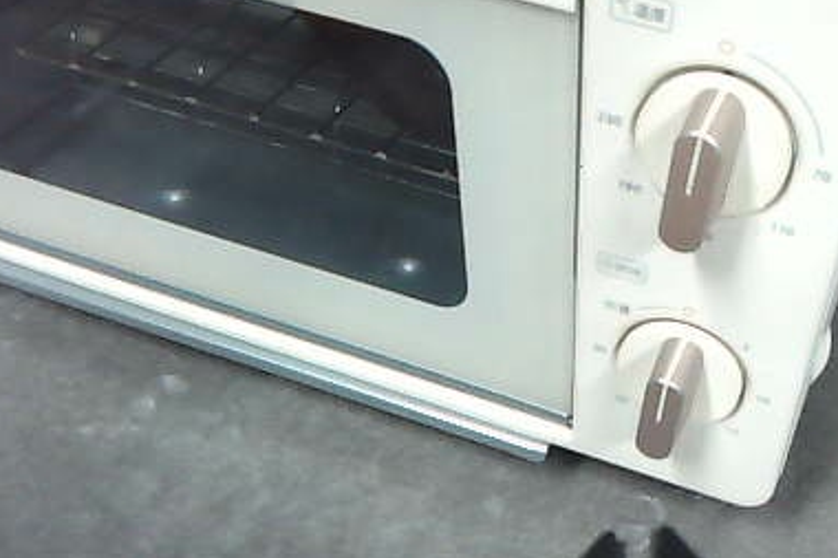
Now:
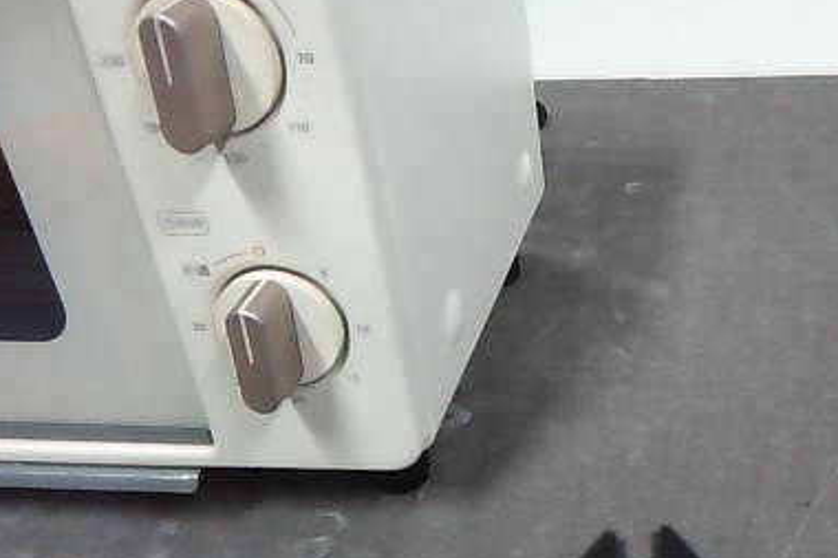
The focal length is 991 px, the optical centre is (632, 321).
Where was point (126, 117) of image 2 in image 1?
[604, 172]
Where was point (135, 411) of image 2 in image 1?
[503, 381]
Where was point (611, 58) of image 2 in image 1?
out of view
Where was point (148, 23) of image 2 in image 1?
[691, 140]
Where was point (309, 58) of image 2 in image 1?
[826, 177]
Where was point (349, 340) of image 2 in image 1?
[742, 403]
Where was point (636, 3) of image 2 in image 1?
out of view
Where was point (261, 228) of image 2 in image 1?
[701, 296]
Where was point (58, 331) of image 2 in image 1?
[456, 302]
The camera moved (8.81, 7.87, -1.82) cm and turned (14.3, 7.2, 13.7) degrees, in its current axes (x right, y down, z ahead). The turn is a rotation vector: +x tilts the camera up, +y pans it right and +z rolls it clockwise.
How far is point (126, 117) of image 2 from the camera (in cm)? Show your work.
Same point in image 1: (604, 172)
Lens distortion: small
Without the rotation = (604, 172) rotated by (-14.3, -7.2, -13.7) degrees = (474, 444)
Disparity in x = 474 - 126 = 348 px
Pixels from centre = 474 - 632 = -158 px
Depth = (focal length · move right - pixels from centre · move ahead) / disparity = (991 · 8.81 - (-158) · (-1.82)) / 348 = (8730.71 - 287.56) / 348 = 8443.15 / 348 = 24.3 cm
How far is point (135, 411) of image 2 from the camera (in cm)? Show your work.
Same point in image 1: (503, 381)
Lens distortion: small
Without the rotation = (503, 381) rotated by (-14.3, -7.2, -13.7) degrees = (414, 689)
Disparity in x = 414 - 135 = 279 px
Pixels from centre = 414 - 632 = -218 px
Depth = (focal length · move right - pixels from centre · move ahead) / disparity = (991 · 8.81 - (-218) · (-1.82)) / 279 = (8730.71 - 396.76) / 279 = 8333.95 / 279 = 29.9 cm
